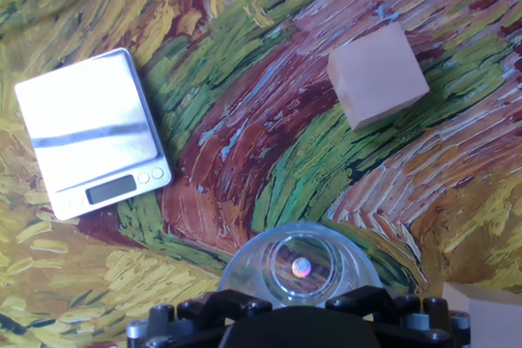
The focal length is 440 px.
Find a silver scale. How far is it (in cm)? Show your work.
Location: (102, 162)
Opposite edges: (69, 66), (115, 201)
Apparent size = sqrt((115 - 69)**2 + (201 - 66)**2) = 143 px
Actual size ~ 12.4 cm
Distance = focal length * actual size / apparent size = 440 * 12.4 / 143 = 38.2 cm
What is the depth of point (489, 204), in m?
0.386
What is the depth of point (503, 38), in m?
0.392
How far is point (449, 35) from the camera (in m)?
0.391
